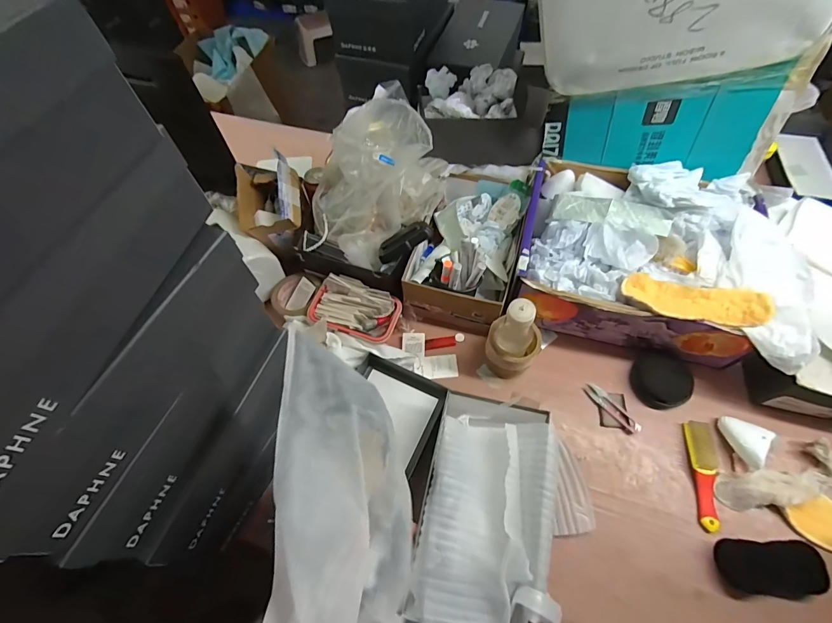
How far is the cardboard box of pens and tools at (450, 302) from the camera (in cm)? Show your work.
Edge pixels: (473, 176), (406, 311)
Real span ≈ 29.6 cm
Span in the image = √((473 − 406)² + (311 − 176)²) = 151 px
Focal length ≈ 380 px
Distance = focal length × real span / span in the image = 380 × 29.6 / 151 = 74.5 cm
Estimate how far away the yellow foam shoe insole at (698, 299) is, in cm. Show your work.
Edge pixels: (620, 290), (773, 314)
Real span ≈ 23.7 cm
Span in the image = √((773 − 620)² + (314 − 290)²) = 155 px
Distance = focal length × real span / span in the image = 380 × 23.7 / 155 = 58.1 cm
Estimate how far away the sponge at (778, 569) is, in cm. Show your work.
Edge pixels: (716, 569), (827, 571)
Real span ≈ 15.3 cm
Span in the image = √((827 − 716)² + (571 − 569)²) = 111 px
Distance = focal length × real span / span in the image = 380 × 15.3 / 111 = 52.4 cm
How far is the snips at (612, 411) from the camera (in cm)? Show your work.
Edge pixels: (585, 384), (638, 432)
Real span ≈ 12.1 cm
Span in the image = √((638 − 585)² + (432 − 384)²) = 72 px
Distance = focal length × real span / span in the image = 380 × 12.1 / 72 = 63.9 cm
